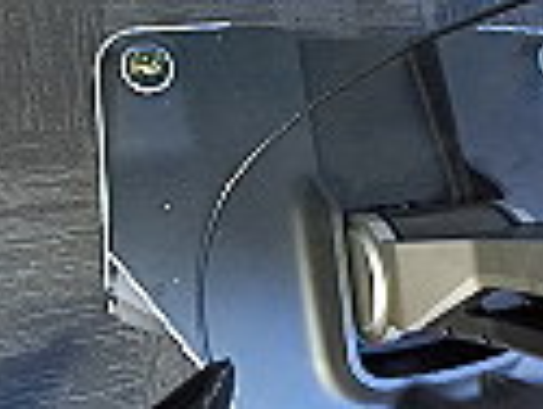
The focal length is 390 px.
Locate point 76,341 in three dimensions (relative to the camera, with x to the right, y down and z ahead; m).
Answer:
(-0.316, 0.222, 0.631)

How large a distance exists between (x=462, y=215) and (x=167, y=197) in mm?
292

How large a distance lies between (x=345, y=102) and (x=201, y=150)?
205 mm

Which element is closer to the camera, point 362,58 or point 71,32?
point 362,58

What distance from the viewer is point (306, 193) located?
42.5 centimetres

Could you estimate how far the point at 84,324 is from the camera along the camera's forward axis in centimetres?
63.5

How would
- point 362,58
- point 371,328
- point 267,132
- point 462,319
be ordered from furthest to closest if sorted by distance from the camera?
1. point 362,58
2. point 267,132
3. point 371,328
4. point 462,319

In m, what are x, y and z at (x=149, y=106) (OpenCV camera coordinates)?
(-0.128, -0.103, 0.418)

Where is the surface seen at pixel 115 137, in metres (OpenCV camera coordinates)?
(-0.160, -0.069, 0.406)

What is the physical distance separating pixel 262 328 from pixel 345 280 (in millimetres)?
96

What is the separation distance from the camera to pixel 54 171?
25.53 inches

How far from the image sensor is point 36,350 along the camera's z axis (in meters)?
0.617

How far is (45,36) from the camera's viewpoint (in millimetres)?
668

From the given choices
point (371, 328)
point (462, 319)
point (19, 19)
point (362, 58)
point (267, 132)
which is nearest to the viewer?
point (462, 319)

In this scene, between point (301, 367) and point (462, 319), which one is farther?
point (301, 367)

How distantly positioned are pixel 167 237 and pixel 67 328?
366 millimetres

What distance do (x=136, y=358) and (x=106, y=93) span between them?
44.3cm

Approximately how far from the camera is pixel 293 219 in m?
0.416

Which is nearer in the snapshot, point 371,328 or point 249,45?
point 371,328

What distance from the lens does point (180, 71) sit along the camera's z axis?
1.418ft

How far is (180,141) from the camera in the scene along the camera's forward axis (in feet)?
1.368

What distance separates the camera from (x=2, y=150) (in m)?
0.636

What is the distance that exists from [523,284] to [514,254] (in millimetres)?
18
